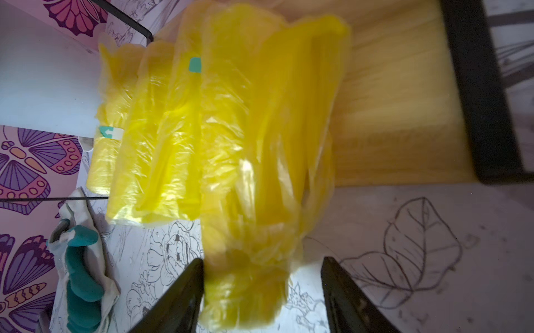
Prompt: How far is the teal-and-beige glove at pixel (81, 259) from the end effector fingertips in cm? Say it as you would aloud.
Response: Thirty-three centimetres

